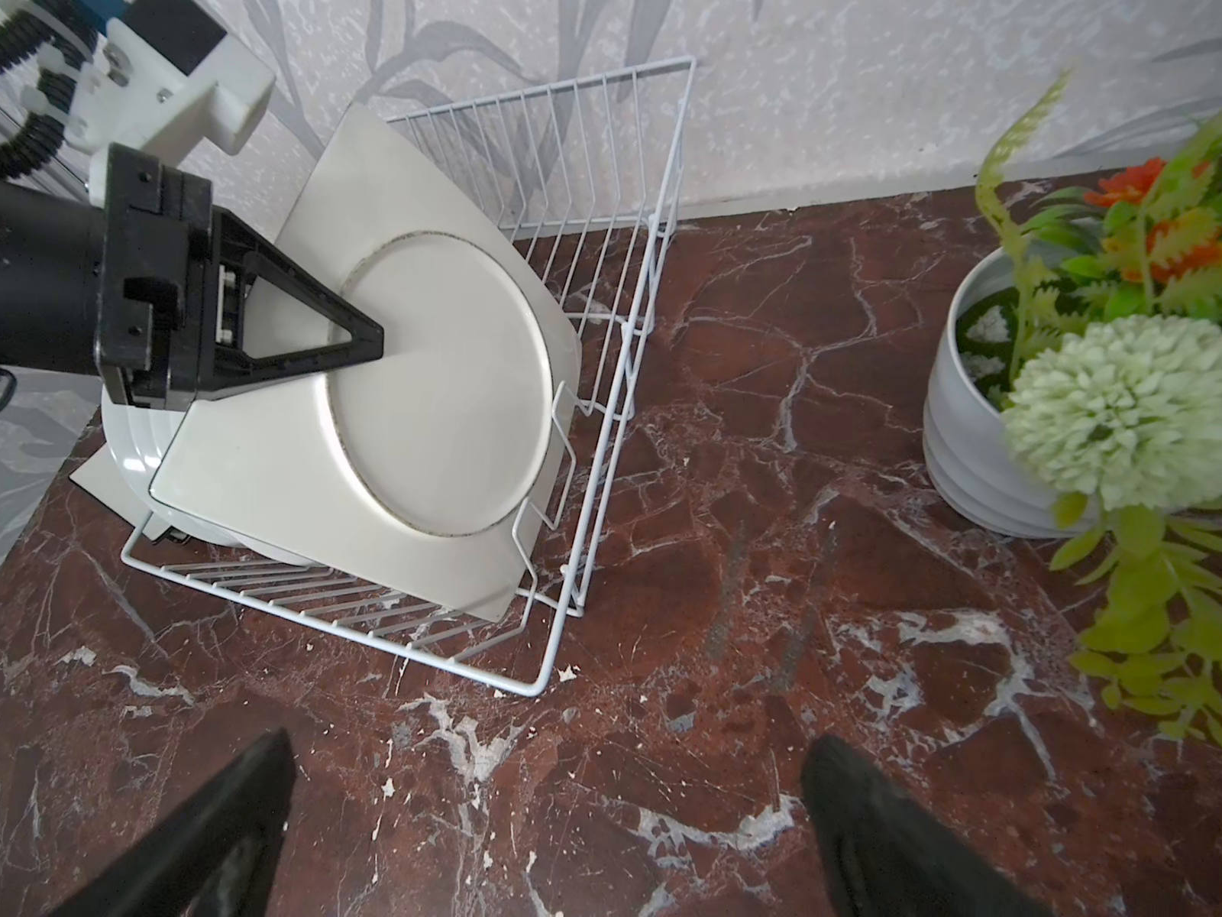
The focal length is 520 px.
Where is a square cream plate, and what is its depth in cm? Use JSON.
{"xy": [378, 466], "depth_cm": 25.1}
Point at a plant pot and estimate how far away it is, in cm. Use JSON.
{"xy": [979, 479], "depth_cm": 26.1}
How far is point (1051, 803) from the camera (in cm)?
24.9
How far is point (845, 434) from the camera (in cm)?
35.6
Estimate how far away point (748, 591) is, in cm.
33.3
